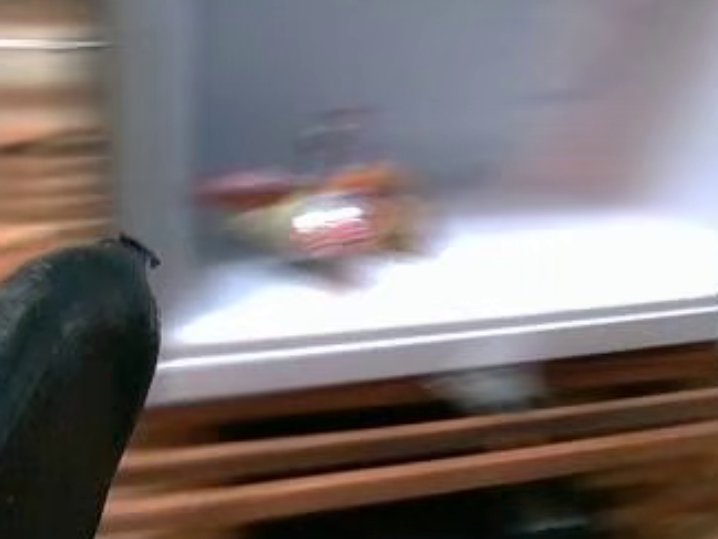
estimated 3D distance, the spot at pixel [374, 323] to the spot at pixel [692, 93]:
27.6 cm
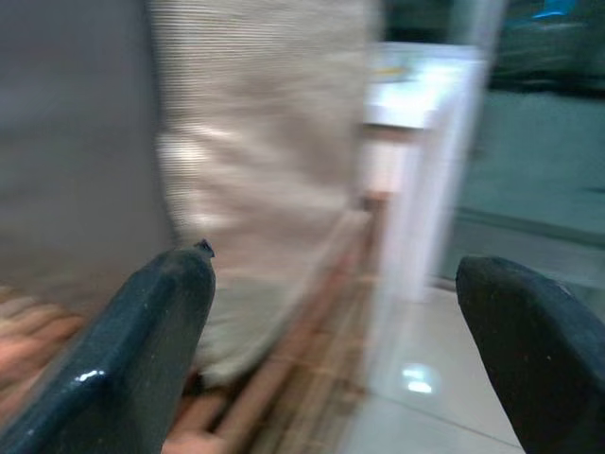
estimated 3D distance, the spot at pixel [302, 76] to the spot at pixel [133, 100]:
12.9 cm
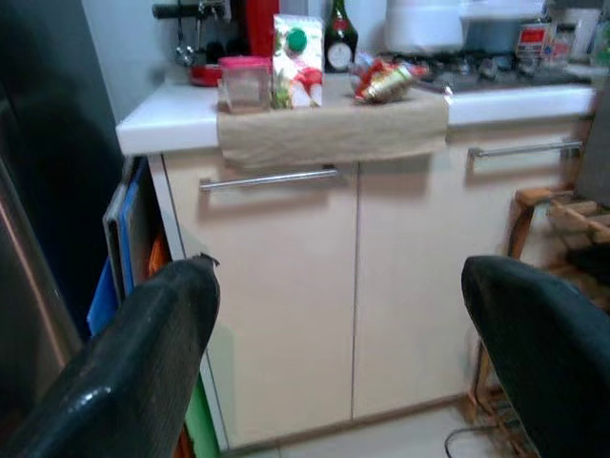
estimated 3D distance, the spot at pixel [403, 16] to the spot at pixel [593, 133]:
45.1 cm
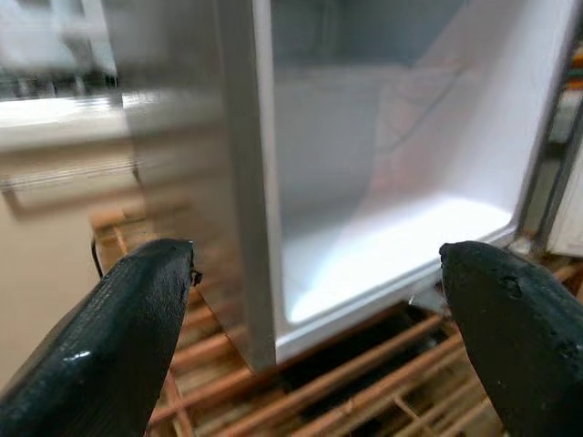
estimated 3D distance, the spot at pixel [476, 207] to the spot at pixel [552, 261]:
12.8 cm
